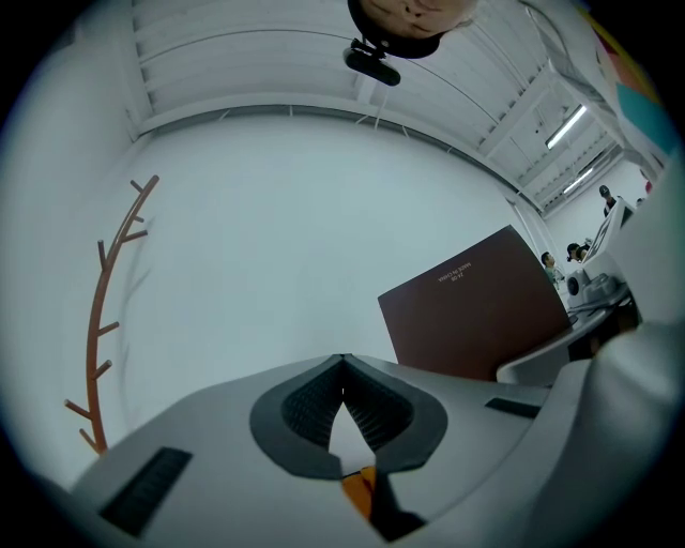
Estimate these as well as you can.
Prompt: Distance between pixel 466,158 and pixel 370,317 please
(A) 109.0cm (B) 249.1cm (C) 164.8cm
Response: B

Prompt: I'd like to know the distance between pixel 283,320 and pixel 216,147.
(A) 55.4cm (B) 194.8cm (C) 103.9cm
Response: C

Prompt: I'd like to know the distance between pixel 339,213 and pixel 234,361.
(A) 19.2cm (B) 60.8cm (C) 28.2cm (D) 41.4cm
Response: B

